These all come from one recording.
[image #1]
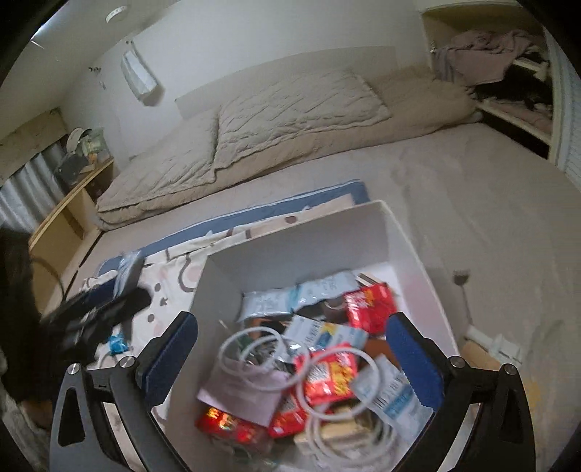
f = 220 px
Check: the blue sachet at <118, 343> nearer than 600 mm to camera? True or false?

true

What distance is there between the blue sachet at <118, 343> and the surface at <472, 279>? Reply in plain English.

I get 702 mm.

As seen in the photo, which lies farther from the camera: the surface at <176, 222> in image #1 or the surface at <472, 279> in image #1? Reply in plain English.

I'd go with the surface at <176, 222> in image #1.

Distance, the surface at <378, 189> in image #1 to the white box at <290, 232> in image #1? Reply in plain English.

It's about 320 mm.

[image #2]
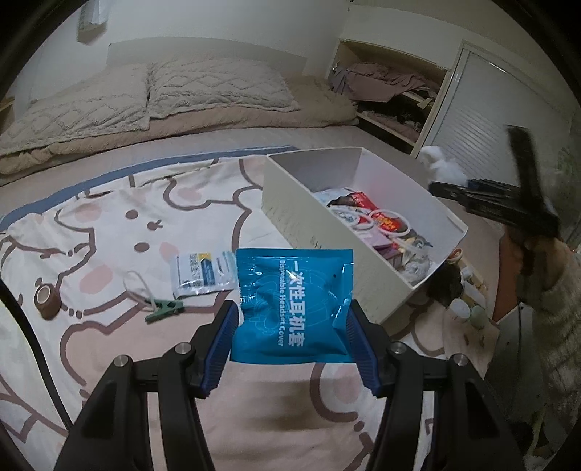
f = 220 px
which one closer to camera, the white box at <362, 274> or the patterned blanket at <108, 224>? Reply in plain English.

The white box, I think.

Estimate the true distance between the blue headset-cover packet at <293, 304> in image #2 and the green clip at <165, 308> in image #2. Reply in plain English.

~197 mm

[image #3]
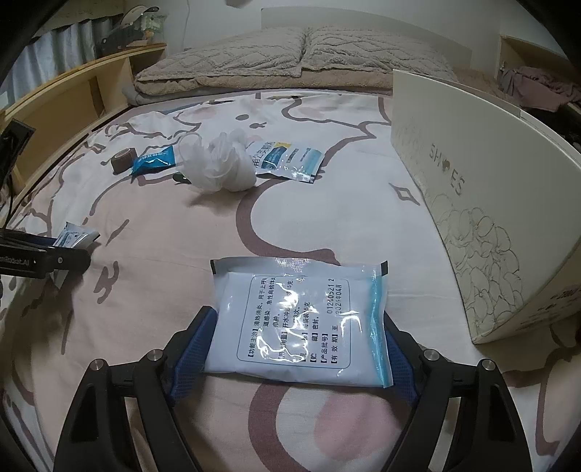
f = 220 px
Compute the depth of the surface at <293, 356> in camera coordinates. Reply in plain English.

Roughly 87 mm from the viewpoint.

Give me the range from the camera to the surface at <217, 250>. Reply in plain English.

143 mm or so.

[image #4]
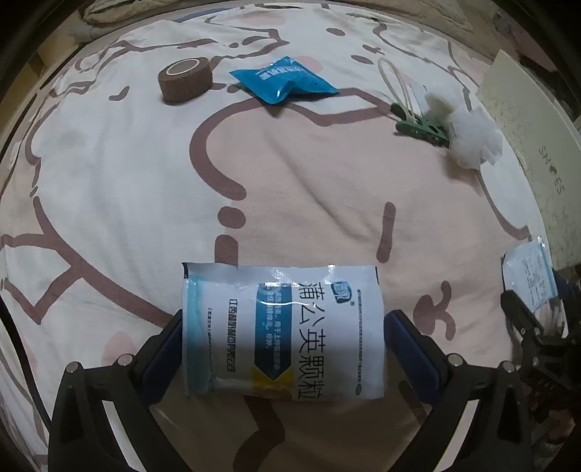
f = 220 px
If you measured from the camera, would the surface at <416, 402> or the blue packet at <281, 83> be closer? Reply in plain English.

Pretty sure it's the surface at <416, 402>.

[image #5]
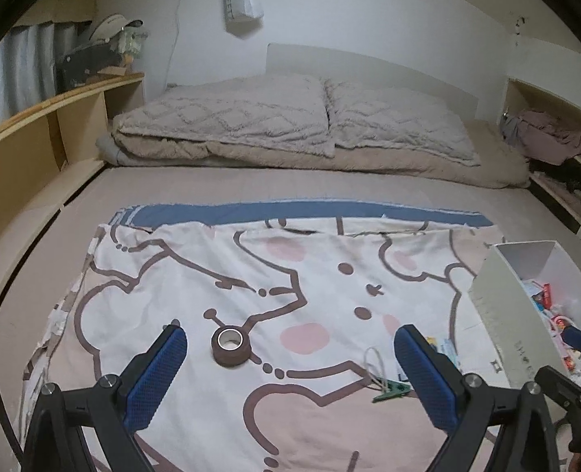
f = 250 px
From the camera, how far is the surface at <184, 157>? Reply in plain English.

I'd estimate 675 mm.

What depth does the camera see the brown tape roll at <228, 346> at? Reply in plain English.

Roughly 257 mm from the viewpoint.

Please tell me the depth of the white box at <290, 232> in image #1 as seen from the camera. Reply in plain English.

Estimated at 293 mm.

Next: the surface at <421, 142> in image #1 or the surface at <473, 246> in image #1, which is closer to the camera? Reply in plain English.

I'd say the surface at <473, 246> in image #1.

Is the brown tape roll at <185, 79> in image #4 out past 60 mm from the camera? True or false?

true

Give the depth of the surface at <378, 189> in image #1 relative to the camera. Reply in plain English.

Maybe 499 mm.

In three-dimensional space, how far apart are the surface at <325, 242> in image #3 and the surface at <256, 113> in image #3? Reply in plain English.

That's roughly 311 mm.

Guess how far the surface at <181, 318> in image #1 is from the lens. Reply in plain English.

Its depth is about 95 mm.

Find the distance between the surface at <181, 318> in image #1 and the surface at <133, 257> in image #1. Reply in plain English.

My estimate is 78 mm.

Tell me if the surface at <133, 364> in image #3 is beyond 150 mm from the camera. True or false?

false

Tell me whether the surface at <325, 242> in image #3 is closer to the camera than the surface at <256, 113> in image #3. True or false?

true

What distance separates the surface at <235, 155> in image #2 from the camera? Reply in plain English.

Estimated at 562 mm.

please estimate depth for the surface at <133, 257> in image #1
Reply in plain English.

The camera is 133 mm from the surface at <133, 257> in image #1.

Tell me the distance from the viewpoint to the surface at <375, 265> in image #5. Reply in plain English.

400 mm.

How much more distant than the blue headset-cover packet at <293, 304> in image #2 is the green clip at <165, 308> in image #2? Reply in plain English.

Something like 124 mm.

